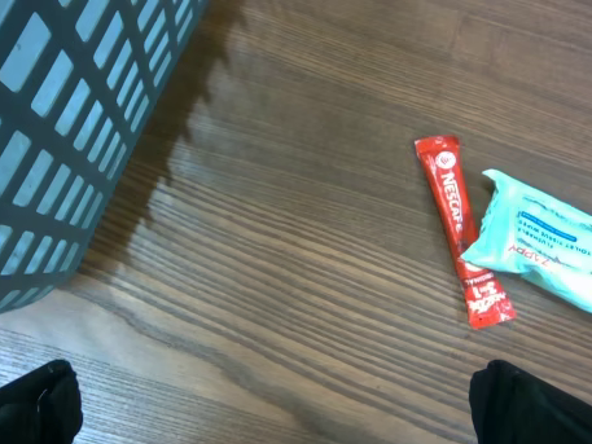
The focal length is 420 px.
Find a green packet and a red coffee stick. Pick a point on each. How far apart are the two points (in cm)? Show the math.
Green packet: pixel (544, 241), depth ≈ 30.6 cm
Red coffee stick: pixel (438, 149), depth ≈ 33.6 cm
Offset in the image plane ≈ 9.9 cm
Depth offset = 33.6 - 30.6 = 3.0 cm
Distance = √(offset in the image plane² + depth offset²) = √(9.9² + 3.0²) = 10.3 cm
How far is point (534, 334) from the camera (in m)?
0.327
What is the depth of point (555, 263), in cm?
30.3
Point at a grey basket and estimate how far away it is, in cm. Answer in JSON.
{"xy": [14, 83], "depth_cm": 14.9}
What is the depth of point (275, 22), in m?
0.351
